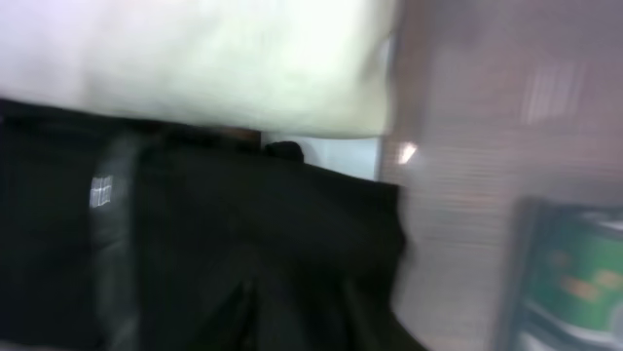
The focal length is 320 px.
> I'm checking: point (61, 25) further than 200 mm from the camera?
Nope.
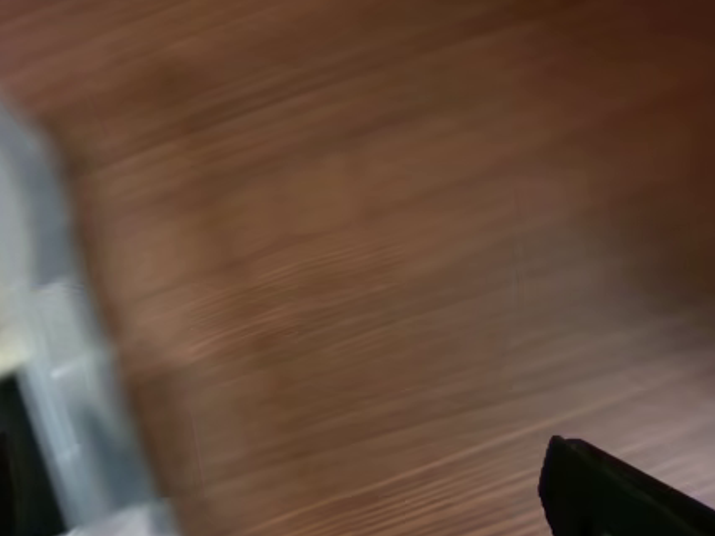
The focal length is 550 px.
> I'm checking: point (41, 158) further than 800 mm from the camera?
Nope.
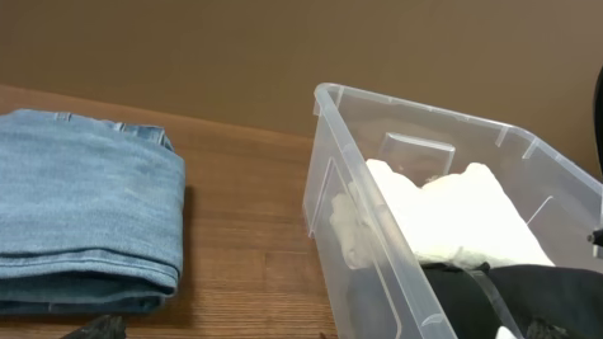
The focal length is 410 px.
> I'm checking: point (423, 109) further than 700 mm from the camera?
Nope.
